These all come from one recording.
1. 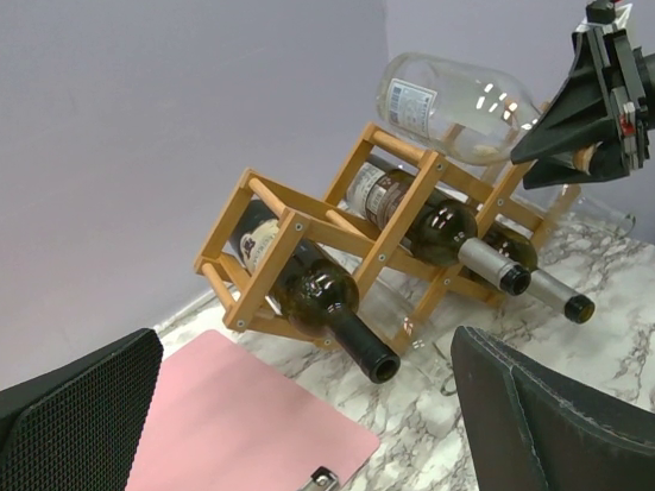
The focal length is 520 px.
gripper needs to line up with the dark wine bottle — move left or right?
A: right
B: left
A
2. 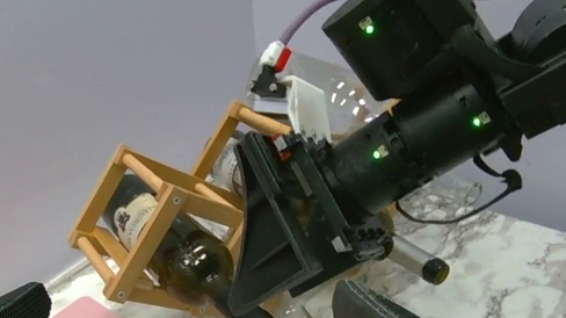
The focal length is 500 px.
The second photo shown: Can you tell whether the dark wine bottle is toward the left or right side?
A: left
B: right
A
